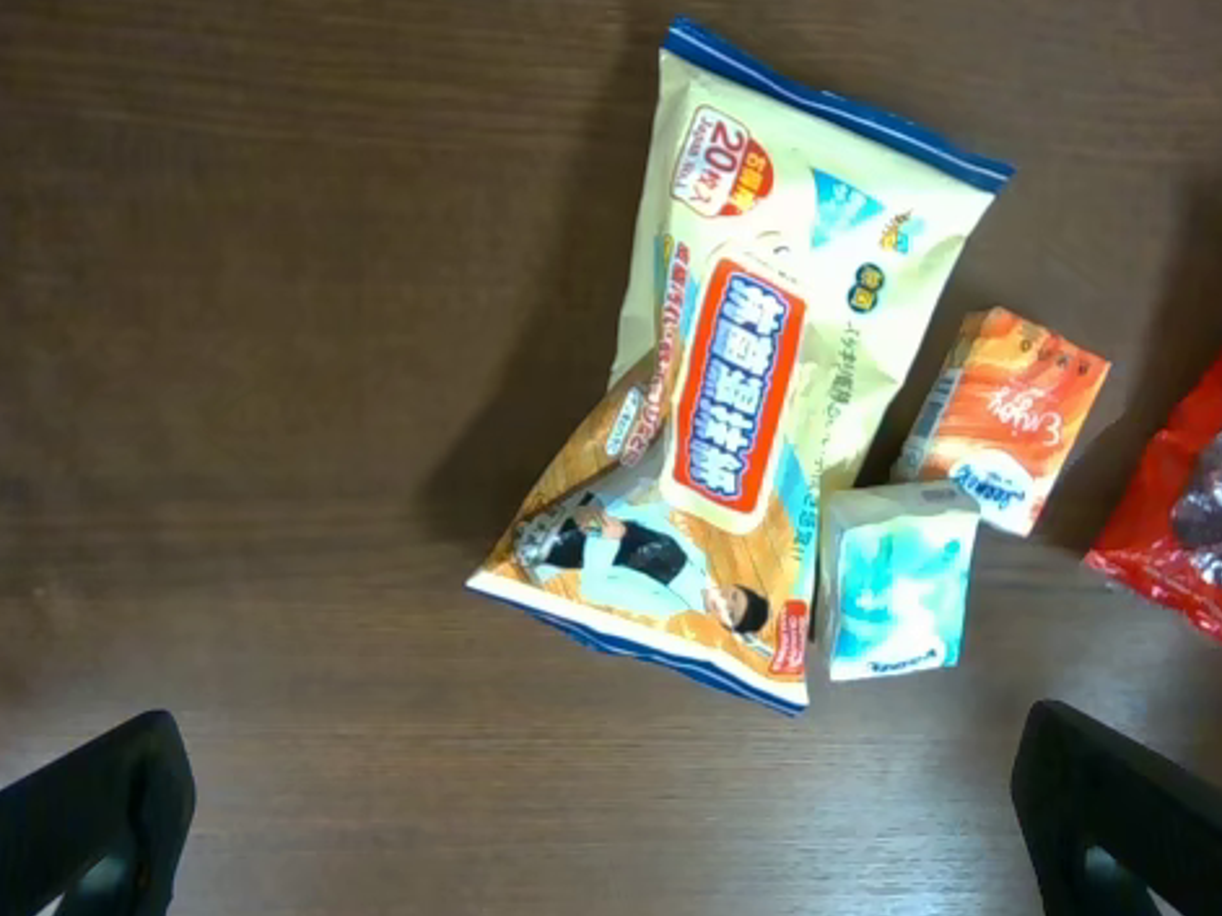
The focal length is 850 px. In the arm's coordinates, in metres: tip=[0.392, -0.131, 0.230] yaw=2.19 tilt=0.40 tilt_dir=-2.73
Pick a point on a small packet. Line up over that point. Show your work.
Small packet: pixel (1007, 406)
Going straight down, the gripper lands at: (557, 515)
Offset right in the image ≈ 0.170 m
Offset up in the image ≈ 0.039 m
Image right, in the arm's axes = (cos(yaw), sin(yaw)) = (cos(2.19), sin(2.19)) = (-0.580, 0.814)
Image up, in the arm's axes = (-sin(yaw), cos(yaw)) = (-0.814, -0.580)
Move = offset right × image right + offset up × image up = 0.170 × (-0.580, 0.814) + 0.039 × (-0.814, -0.580) = (-0.130, 0.116) m
Goal = tip + move = (0.392, -0.131) + (-0.130, 0.116) = (0.262, -0.015) m
Distance to move = √((-0.130)² + 0.116²) = 0.174 m
Already lined up (within 0.02 m)? 0.174 ≥ 0.02, so no
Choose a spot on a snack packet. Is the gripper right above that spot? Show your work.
Snack packet: pixel (810, 203)
Going straight down, the gripper lands at: (557, 515)
Offset right in the image ≈ 0.091 m
Offset up in the image ≈ 0.111 m
Image right, in the arm's axes = (cos(yaw), sin(yaw)) = (cos(2.19), sin(2.19)) = (-0.580, 0.814)
Image up, in the arm's axes = (-sin(yaw), cos(yaw)) = (-0.814, -0.580)
Move = offset right × image right + offset up × image up = 0.091 × (-0.580, 0.814) + 0.111 × (-0.814, -0.580) = (-0.143, 0.010) m
Goal = tip + move = (0.392, -0.131) + (-0.143, 0.010) = (0.249, -0.121) m
Distance to move = √((-0.143)² + 0.010²) = 0.143 m
Lined up (within 0.02 m)? 0.143 ≥ 0.02, so no
